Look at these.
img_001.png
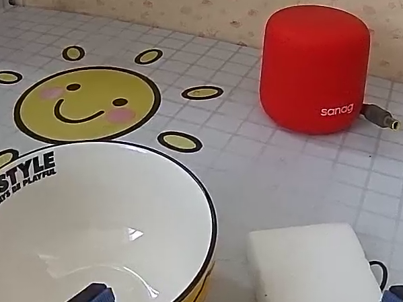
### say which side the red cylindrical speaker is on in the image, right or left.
right

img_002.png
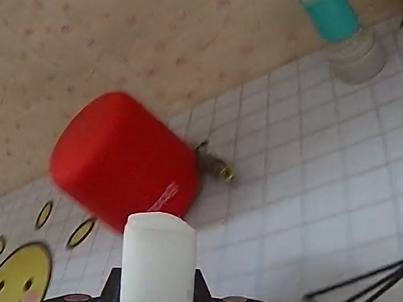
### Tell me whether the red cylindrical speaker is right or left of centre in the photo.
left

